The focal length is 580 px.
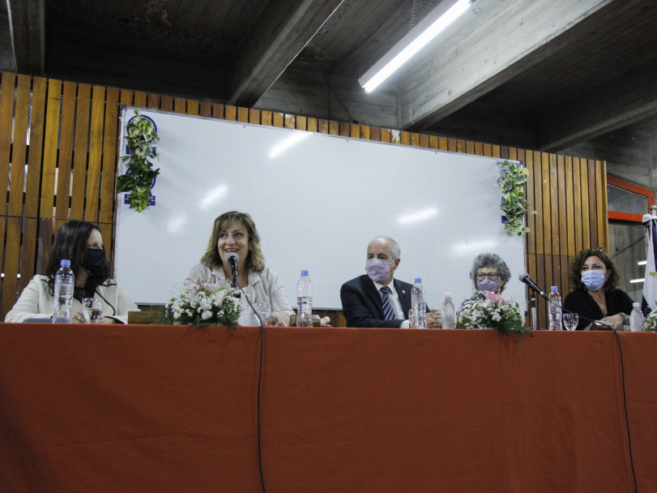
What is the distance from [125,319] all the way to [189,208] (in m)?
2.21

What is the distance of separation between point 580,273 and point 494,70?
227 cm

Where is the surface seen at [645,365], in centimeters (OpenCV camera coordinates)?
(145, 54, 266)

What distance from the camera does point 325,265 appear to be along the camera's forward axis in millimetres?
5431

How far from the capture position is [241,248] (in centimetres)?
324

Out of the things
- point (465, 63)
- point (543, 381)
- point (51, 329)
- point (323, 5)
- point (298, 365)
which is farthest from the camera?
point (465, 63)

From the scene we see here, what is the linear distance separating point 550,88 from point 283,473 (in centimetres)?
645

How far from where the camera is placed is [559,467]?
2319 mm

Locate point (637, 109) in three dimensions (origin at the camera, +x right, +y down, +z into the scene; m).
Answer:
(3.39, -1.50, 6.36)

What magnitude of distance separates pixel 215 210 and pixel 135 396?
11.3 feet

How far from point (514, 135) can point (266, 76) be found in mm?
3733

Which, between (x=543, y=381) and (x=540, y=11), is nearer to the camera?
(x=543, y=381)

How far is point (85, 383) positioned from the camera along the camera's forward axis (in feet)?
5.51

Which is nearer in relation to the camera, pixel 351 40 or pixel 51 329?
pixel 51 329

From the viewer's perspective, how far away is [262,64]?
205 inches

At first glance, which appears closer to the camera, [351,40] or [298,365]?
[298,365]

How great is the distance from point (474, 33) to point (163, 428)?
5108 millimetres

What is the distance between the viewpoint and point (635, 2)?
432cm

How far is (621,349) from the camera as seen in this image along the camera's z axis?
259 centimetres

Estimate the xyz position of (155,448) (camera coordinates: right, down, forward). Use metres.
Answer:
(-0.51, 0.59, 1.73)

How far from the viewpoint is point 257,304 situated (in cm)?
277

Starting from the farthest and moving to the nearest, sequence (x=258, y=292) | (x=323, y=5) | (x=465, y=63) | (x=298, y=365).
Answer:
1. (x=465, y=63)
2. (x=323, y=5)
3. (x=258, y=292)
4. (x=298, y=365)

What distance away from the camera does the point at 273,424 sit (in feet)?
6.19
